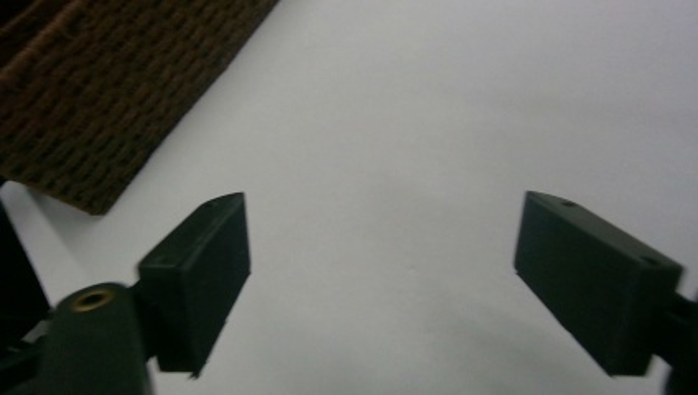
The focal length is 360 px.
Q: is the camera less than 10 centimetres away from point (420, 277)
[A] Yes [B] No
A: B
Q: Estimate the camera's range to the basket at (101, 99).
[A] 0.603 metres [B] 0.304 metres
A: B
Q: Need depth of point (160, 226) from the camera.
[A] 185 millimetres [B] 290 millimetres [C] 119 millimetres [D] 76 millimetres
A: B
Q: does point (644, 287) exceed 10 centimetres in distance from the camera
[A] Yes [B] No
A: B
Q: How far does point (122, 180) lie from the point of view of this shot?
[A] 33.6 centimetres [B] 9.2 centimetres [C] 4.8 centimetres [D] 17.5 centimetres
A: A
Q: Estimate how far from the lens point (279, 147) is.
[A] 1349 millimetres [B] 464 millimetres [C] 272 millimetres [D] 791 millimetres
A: C
